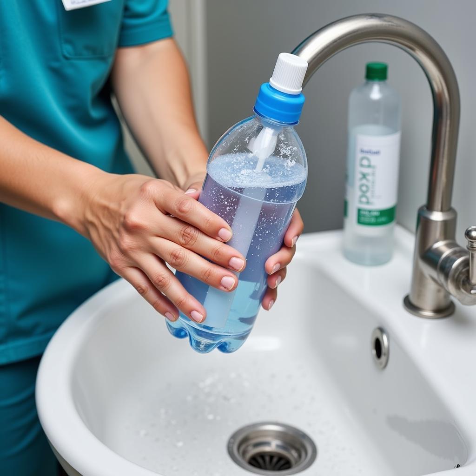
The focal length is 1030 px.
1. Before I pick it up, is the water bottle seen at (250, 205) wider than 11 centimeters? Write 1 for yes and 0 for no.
0
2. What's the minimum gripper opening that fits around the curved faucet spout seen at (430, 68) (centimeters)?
The curved faucet spout seen at (430, 68): about 14.9 centimeters.
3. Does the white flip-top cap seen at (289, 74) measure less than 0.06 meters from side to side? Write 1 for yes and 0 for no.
1
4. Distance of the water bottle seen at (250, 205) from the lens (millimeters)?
That's 974 millimeters.
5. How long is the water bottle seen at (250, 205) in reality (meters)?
I'd say 0.296 meters.
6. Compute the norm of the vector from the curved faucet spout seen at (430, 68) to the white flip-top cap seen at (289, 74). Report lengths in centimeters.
The distance is about 20.8 centimeters.
